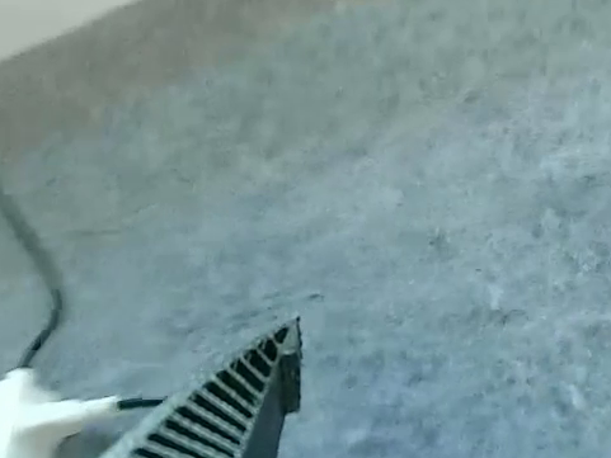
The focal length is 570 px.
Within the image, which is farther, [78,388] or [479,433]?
[78,388]

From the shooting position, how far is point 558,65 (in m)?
0.28

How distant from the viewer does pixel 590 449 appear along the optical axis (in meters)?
0.18

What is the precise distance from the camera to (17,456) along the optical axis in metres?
0.21

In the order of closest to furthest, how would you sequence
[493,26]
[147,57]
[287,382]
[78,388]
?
[287,382]
[78,388]
[493,26]
[147,57]

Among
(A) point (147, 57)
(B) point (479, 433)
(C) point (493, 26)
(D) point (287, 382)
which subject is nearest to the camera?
(D) point (287, 382)

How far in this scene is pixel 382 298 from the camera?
23.1cm

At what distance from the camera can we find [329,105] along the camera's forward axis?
314mm

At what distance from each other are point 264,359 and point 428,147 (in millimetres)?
183

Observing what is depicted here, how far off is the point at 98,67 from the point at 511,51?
0.28m

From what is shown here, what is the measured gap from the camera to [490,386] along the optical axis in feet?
0.65

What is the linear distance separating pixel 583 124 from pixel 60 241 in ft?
0.87

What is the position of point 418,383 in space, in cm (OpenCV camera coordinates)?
(4.1, 5.6, 20.6)

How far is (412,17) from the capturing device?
340mm

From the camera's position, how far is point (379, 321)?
0.741 feet

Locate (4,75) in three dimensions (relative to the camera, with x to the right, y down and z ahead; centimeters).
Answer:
(-22.6, -11.5, 44.6)

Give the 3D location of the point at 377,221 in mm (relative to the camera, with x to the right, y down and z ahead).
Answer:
(32, -3, 256)

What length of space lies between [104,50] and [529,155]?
0.31 meters

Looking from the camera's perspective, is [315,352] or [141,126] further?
[141,126]

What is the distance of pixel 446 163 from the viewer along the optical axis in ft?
0.86

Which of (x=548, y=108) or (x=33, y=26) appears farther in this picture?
(x=33, y=26)

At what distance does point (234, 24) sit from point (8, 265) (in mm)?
208

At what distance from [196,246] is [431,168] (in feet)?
0.39
